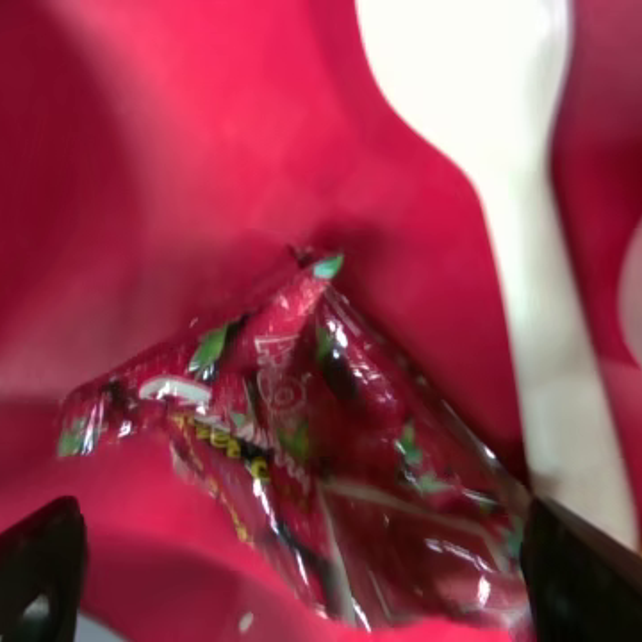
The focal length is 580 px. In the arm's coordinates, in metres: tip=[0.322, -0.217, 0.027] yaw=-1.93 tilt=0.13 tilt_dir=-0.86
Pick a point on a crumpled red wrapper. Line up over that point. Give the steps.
Crumpled red wrapper: at (309, 444)
Where the gripper would land: (299, 474)
Error right in the picture ≈ 0.003 m
Error up in the picture ≈ 0.004 m
Picture right, in the arm's axes = (cos(yaw), sin(yaw)) = (cos(-1.93), sin(-1.93)) = (-0.352, -0.936)
Picture up, in the arm's axes = (-sin(yaw), cos(yaw)) = (0.936, -0.352)
Move = error right × picture right + error up × picture up = 0.003 × (-0.352, -0.936) + 0.004 × (0.936, -0.352) = (0.003, -0.004) m
Goal = tip + move = (0.322, -0.217) + (0.003, -0.004) = (0.325, -0.221) m
Distance to move = √(0.003² + (-0.004)²) = 0.005 m
Lined up before the move (within 0.02 m)? 0.005 < 0.02, so yes
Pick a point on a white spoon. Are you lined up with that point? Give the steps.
White spoon: at (505, 179)
Where the gripper would land: (299, 474)
Error right in the picture ≈ 0.038 m
Error up in the picture ≈ 0.053 m
Picture right, in the arm's axes = (cos(yaw), sin(yaw)) = (cos(-1.93), sin(-1.93)) = (-0.352, -0.936)
Picture up, in the arm's axes = (-sin(yaw), cos(yaw)) = (0.936, -0.352)
Move = error right × picture right + error up × picture up = 0.038 × (-0.352, -0.936) + 0.053 × (0.936, -0.352) = (0.036, -0.054) m
Goal = tip + move = (0.322, -0.217) + (0.036, -0.054) = (0.358, -0.271) m
Distance to move = √(0.036² + (-0.054)²) = 0.065 m
Lined up (within 0.02 m)? 0.065 ≥ 0.02, so no
